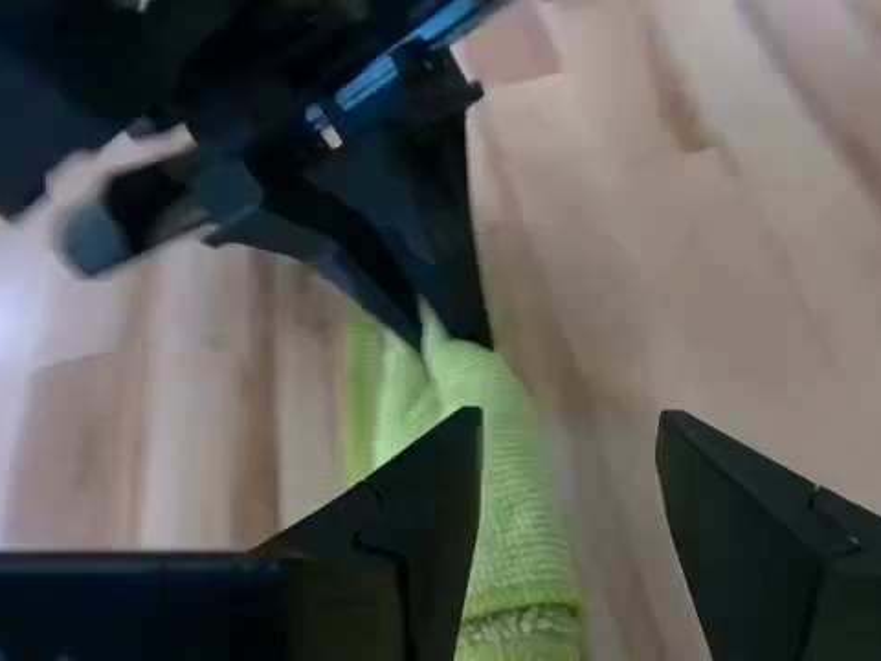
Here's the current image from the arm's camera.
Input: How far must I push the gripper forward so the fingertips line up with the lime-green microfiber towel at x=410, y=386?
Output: Projected onto the approach axis, the distance from the fingertips to the lime-green microfiber towel comes to 6.9 centimetres.
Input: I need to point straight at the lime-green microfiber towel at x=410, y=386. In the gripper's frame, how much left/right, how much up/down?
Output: To center the lime-green microfiber towel at x=410, y=386 on the tool axis, the gripper moves 4.6 centimetres to the left and 2.1 centimetres down.
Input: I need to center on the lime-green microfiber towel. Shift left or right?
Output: To bring the tool in line with the lime-green microfiber towel, nudge it left.
